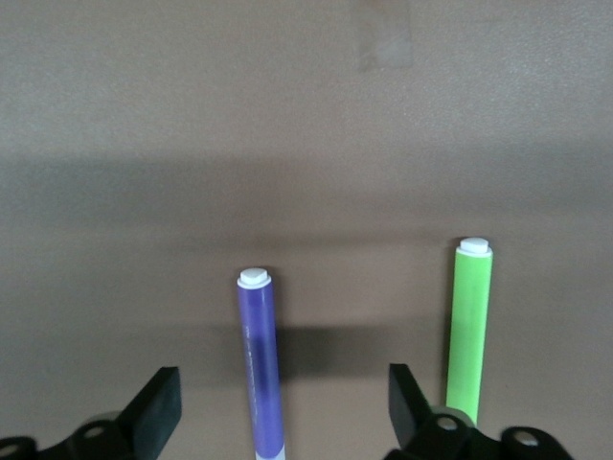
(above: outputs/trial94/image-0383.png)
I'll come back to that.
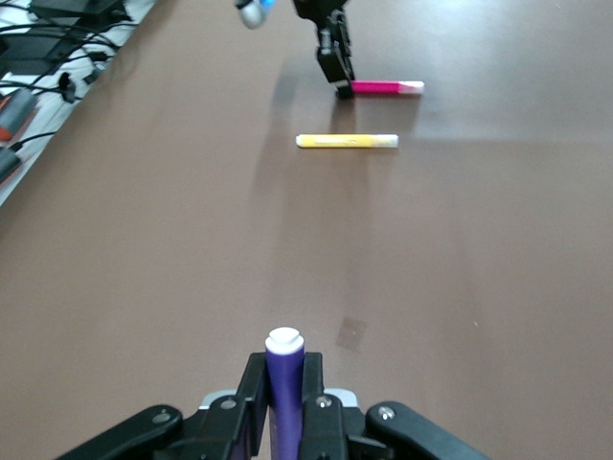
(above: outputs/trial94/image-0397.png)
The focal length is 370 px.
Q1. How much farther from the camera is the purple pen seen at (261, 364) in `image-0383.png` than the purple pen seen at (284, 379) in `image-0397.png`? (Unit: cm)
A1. 3.2

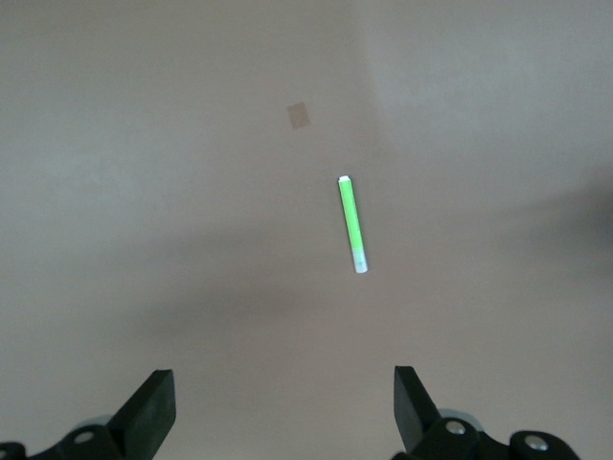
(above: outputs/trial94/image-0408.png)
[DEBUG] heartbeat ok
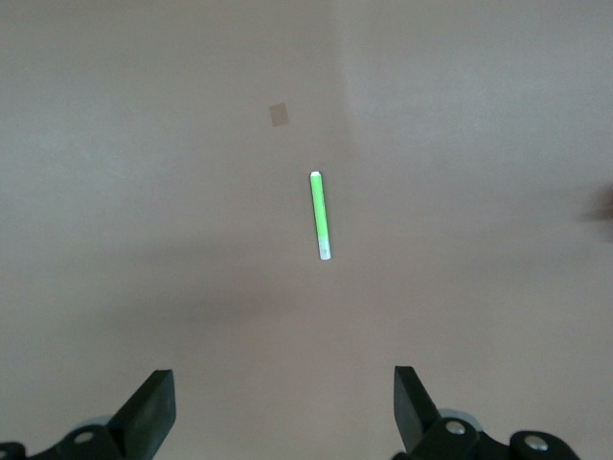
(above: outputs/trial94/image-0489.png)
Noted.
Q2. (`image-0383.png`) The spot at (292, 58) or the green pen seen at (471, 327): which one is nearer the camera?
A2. spot at (292, 58)

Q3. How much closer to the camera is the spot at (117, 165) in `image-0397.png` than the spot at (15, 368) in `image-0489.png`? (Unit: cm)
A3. 9.7

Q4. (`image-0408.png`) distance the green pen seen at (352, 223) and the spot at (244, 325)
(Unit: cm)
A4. 21.7

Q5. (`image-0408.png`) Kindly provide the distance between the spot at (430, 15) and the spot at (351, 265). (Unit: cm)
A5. 32.8

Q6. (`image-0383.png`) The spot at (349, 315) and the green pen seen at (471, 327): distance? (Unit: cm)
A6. 5.8

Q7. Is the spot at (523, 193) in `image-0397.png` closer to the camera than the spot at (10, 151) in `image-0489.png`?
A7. Yes.

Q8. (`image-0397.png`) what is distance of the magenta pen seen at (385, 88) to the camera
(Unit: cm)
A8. 57.1

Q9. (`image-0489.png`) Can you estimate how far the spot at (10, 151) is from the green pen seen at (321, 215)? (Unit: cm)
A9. 47.9

